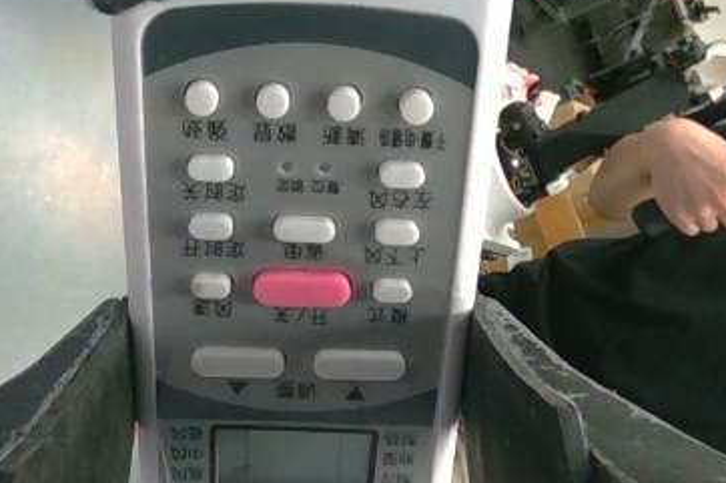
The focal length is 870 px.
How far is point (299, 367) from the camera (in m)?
0.135
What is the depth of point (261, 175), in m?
0.122
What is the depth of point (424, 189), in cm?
12.3
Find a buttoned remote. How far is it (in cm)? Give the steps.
Position in the image: (309, 69)
Opposite edges: (121, 161), (484, 202)
Size in pixels = sqrt((484 - 121)**2 + (202 - 161)**2) = 365 px
Actual size ~ 5.2 cm
Depth = focal length * actual size / size in pixels = 870 * 5.2 / 365 = 12.4 cm
